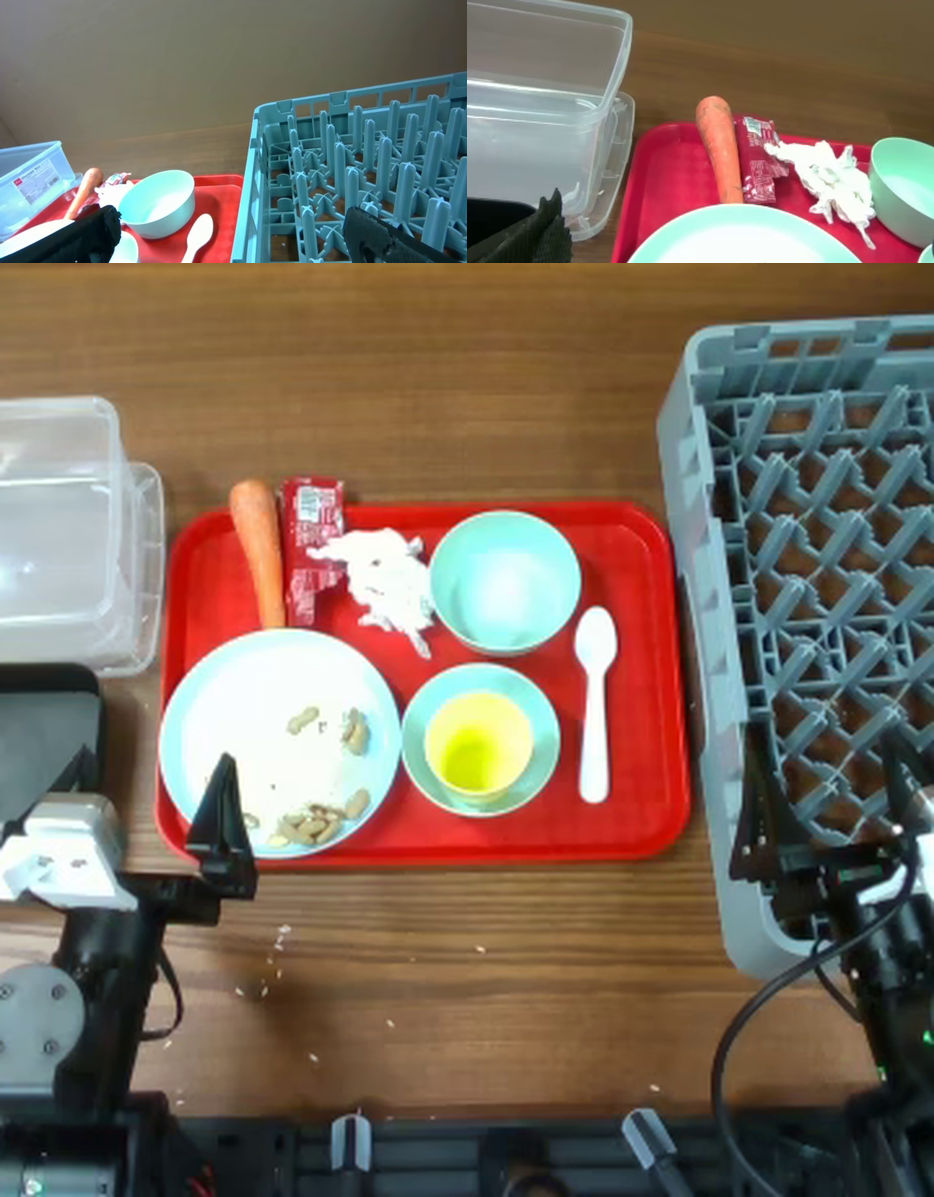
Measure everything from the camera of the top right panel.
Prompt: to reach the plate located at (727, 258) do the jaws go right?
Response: nope

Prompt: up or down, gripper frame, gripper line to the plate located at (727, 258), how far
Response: down by 158 mm

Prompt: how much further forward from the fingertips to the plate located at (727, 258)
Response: about 126 mm

